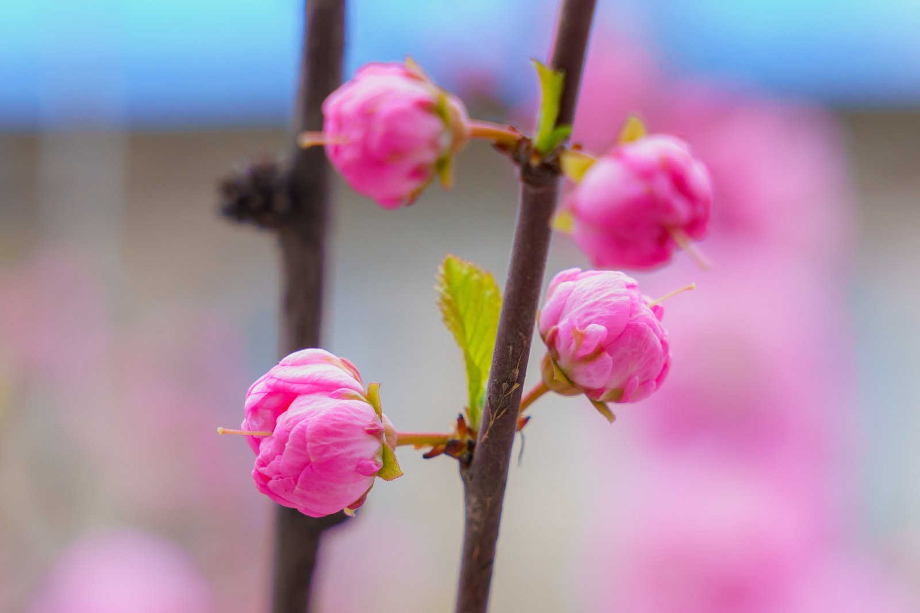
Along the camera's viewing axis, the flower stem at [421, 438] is 11.2 cm out.
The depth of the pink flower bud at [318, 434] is 10.4 cm.
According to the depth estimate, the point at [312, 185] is 14.0 cm from the camera.
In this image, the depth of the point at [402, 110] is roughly 10.2 cm.
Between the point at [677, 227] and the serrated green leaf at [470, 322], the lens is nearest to the point at [677, 227].
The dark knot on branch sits 13.8 cm from the camera.
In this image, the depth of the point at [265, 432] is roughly 10.6 cm.
